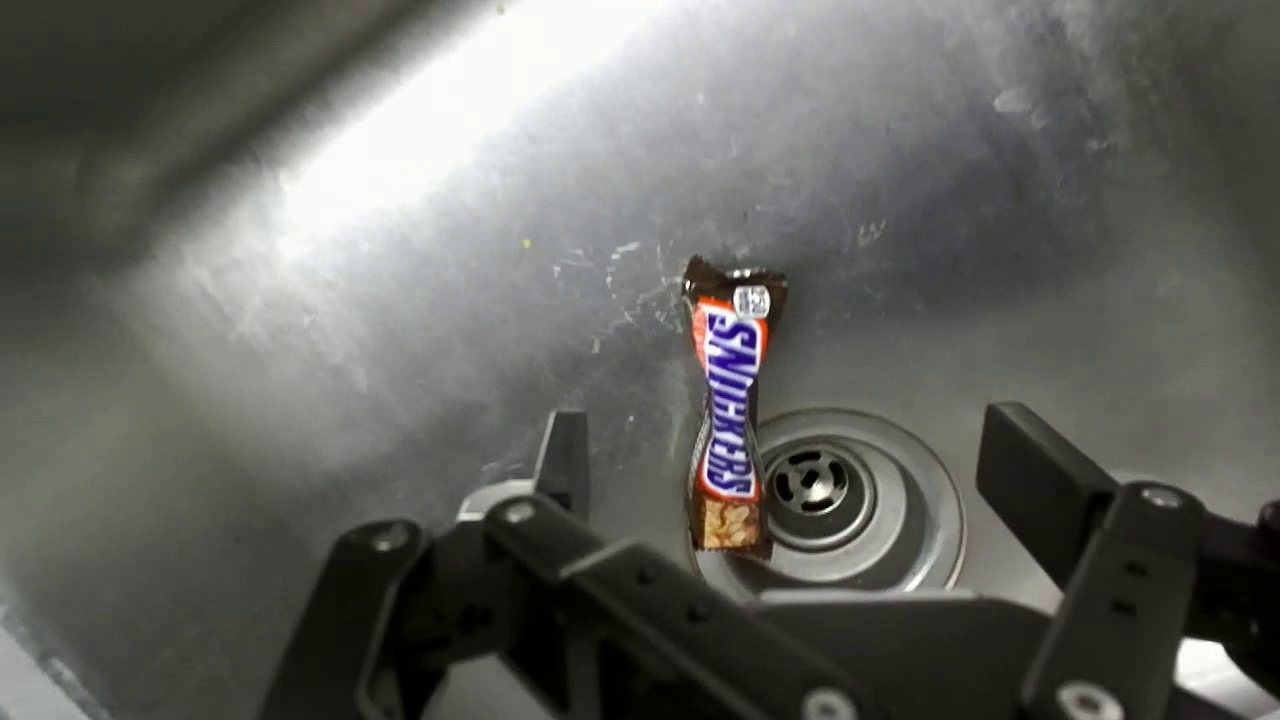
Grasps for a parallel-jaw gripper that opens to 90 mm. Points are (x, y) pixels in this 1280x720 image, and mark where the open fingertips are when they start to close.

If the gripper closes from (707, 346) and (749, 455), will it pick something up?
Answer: No

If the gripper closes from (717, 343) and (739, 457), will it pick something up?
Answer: No

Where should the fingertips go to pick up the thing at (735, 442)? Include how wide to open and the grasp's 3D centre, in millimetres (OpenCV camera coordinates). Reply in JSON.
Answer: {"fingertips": [[674, 415], [787, 422]], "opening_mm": 44, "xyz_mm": [33, 26, 288]}

